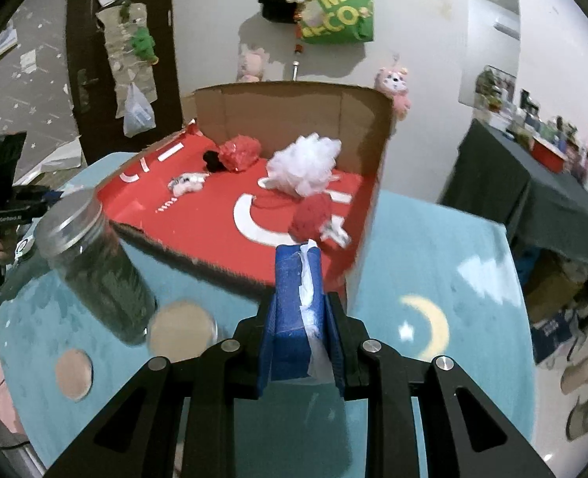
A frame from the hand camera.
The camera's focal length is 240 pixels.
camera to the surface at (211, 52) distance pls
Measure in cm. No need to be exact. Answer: 111 centimetres.
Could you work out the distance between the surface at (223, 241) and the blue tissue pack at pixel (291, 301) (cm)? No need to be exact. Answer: 16 centimetres.
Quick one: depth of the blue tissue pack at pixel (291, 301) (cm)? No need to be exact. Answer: 11 centimetres.
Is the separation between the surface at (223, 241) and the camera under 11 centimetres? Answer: No.
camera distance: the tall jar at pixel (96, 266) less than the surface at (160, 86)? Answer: Yes.
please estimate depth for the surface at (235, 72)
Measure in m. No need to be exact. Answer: 1.17 metres.
